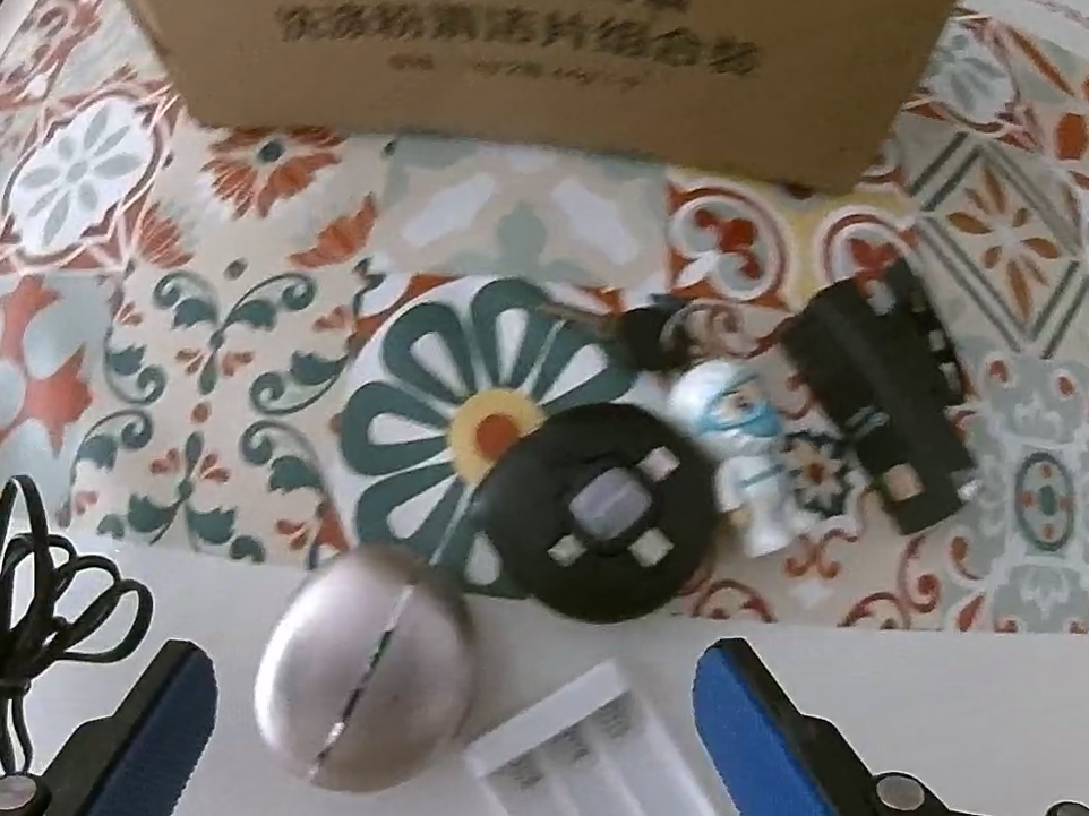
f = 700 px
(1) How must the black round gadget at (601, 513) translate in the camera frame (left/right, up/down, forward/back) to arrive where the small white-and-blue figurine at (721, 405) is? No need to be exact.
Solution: Right 3 centimetres, up 3 centimetres, forward 0 centimetres.
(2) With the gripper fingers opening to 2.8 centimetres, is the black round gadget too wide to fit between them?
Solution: Yep.
